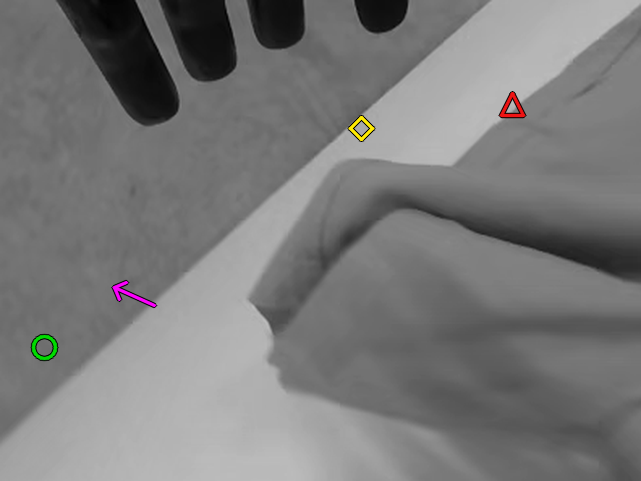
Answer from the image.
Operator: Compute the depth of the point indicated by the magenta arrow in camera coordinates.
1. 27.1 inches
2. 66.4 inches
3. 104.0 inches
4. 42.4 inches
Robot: 1
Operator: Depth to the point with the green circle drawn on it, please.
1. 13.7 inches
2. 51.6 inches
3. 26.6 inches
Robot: 3
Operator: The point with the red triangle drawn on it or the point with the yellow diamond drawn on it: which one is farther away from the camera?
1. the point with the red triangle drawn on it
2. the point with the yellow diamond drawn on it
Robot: 2
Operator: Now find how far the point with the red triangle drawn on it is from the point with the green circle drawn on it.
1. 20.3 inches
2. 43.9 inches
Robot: 1
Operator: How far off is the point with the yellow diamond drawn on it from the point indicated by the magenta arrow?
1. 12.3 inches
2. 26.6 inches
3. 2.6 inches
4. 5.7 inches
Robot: 1
